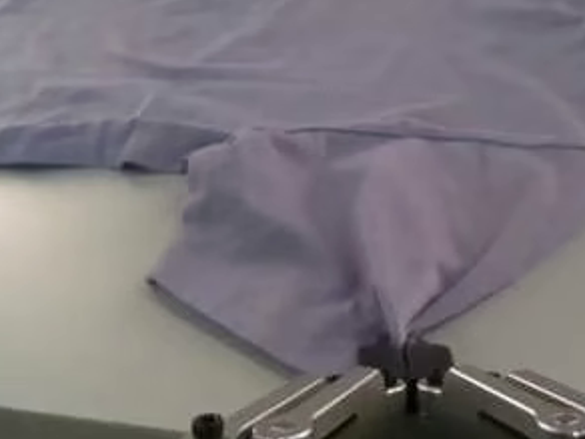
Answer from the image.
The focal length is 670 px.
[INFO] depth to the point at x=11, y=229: 12.7 inches.
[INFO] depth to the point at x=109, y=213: 12.6 inches.
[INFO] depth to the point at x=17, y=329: 10.8 inches.
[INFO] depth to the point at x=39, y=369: 10.1 inches.
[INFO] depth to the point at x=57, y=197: 13.3 inches.
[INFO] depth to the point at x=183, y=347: 10.0 inches.
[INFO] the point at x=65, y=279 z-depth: 11.5 inches.
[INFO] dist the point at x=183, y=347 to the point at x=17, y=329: 2.7 inches.
